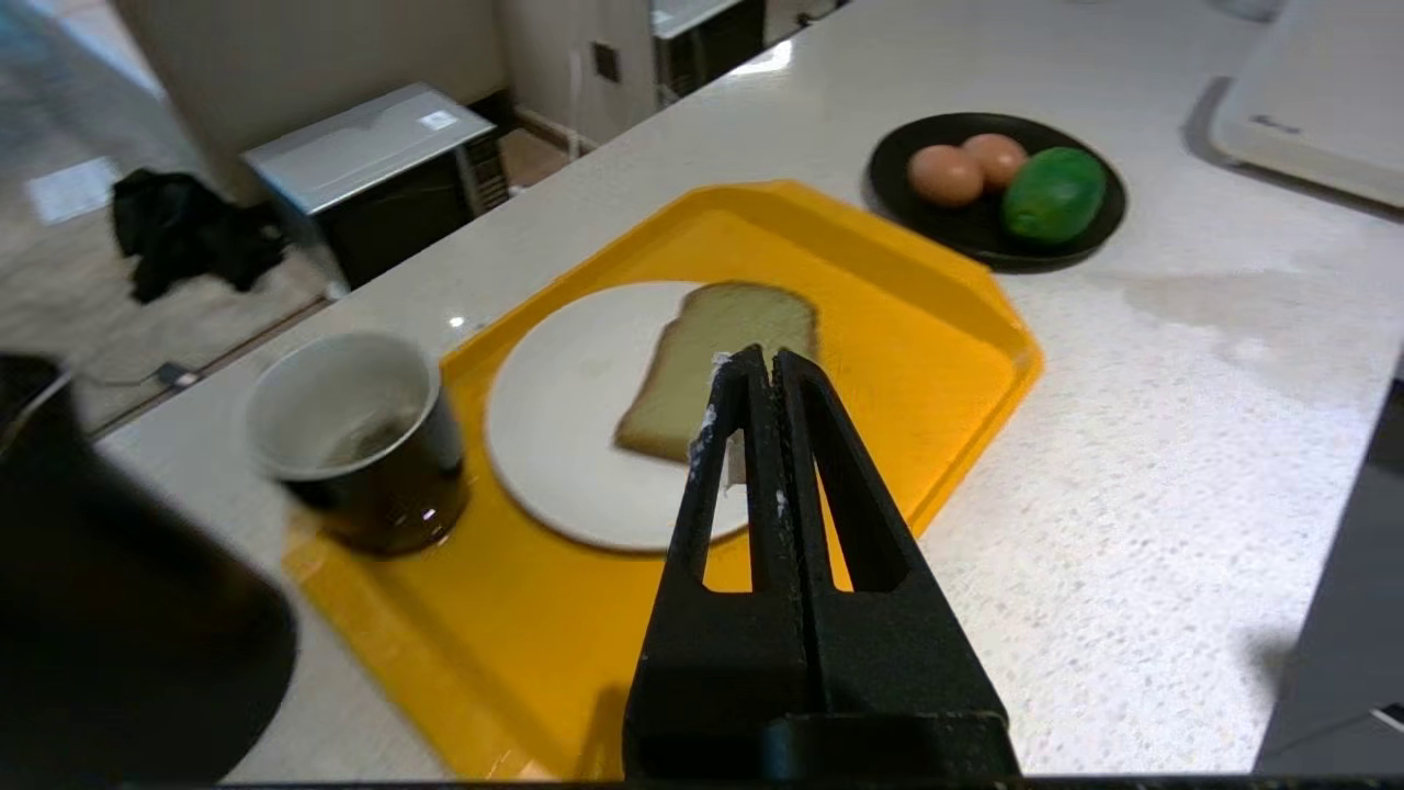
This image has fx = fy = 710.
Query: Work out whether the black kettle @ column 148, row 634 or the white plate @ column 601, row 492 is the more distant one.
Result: The white plate is more distant.
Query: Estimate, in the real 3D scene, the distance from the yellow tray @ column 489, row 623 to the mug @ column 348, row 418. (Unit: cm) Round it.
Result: Close to 13cm.
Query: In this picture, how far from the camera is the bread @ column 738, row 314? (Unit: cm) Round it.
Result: I'd say 46cm.
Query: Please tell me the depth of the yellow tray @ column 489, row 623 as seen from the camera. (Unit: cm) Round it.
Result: Around 36cm.
